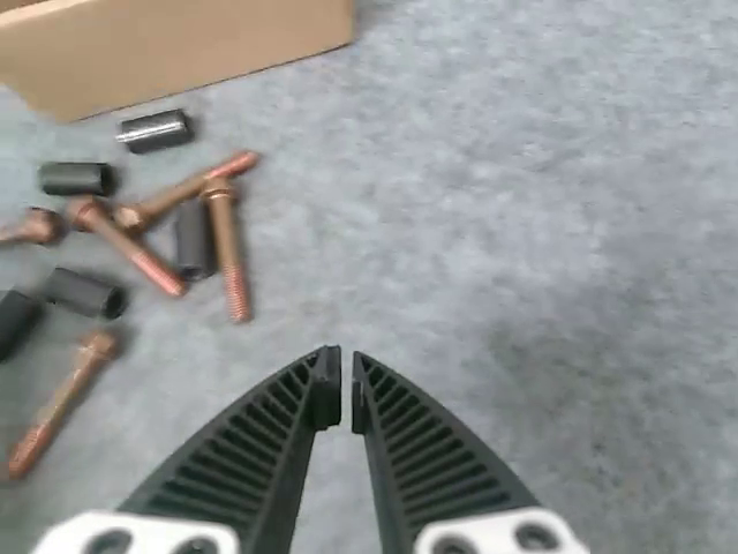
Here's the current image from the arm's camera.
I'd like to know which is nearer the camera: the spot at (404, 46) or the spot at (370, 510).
the spot at (370, 510)
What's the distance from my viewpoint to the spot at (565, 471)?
21.3 cm
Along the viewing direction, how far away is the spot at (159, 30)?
25.6 cm
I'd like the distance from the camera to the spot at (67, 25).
24.0 cm
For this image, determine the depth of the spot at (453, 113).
28.0 cm
